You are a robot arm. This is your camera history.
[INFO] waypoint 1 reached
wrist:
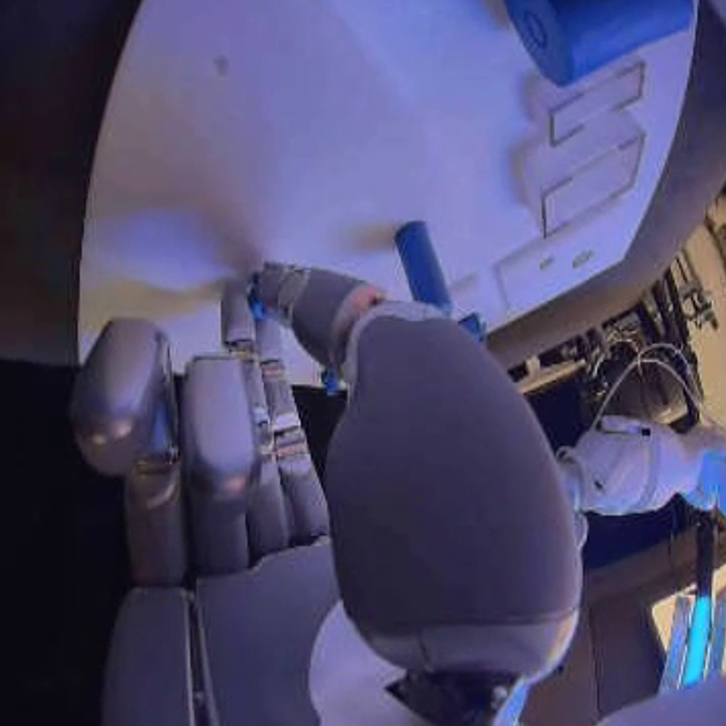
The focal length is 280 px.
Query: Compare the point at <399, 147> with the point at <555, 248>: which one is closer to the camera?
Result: The point at <399, 147>.
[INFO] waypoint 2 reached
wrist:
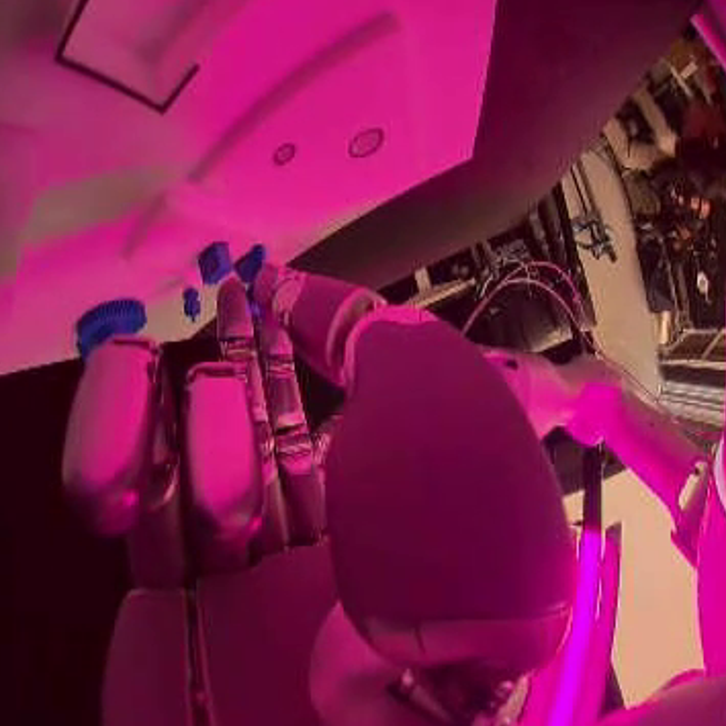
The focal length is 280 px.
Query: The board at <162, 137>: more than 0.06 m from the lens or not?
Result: Yes.
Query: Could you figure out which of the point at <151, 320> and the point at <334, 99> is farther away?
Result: The point at <151, 320>.
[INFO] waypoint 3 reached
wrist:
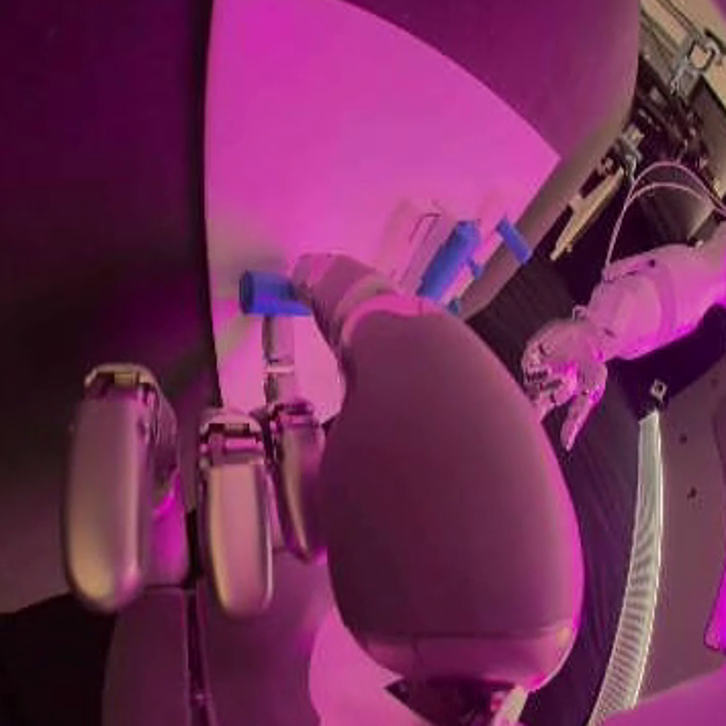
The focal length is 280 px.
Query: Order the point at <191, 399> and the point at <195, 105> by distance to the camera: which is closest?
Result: The point at <195, 105>.
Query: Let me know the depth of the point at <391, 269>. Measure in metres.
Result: 0.194 m.
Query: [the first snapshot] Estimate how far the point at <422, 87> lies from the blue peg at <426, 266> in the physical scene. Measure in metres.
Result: 0.056 m.
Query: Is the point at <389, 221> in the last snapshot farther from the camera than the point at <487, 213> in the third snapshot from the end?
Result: Yes.
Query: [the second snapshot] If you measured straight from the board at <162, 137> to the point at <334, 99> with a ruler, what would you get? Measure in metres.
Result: 0.078 m.
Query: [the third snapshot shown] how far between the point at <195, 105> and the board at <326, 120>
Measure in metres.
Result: 0.047 m.
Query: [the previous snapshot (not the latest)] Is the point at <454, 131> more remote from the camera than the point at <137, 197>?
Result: Yes.
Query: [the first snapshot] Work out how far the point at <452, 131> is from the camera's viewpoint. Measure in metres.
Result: 0.092 m.
